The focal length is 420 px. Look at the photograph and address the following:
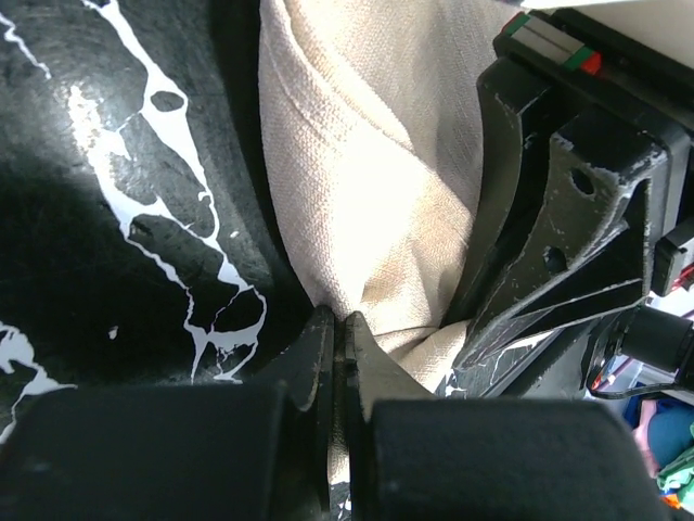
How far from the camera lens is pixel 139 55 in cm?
9.0

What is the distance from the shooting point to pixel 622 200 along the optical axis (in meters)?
0.093

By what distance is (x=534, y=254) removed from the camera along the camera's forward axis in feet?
0.433

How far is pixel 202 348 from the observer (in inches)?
4.84

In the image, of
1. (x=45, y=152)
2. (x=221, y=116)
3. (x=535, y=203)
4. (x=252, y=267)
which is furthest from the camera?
(x=535, y=203)

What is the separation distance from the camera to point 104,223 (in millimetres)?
95

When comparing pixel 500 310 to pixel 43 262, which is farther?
pixel 500 310

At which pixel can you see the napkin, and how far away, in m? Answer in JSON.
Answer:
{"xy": [358, 174], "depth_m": 0.123}

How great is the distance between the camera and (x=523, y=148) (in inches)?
4.77

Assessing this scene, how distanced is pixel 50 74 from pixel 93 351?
6.2 cm

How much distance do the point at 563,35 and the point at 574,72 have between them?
1.3 centimetres

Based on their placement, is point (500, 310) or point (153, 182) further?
point (500, 310)

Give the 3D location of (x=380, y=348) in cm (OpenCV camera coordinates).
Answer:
(0.8, 2.1, 10.7)

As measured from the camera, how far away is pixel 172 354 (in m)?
0.117

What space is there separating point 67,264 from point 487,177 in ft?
0.414

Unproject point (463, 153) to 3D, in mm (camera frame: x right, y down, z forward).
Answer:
(48, -47, 178)

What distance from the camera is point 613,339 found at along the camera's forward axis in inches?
18.10

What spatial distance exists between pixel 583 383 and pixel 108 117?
506mm
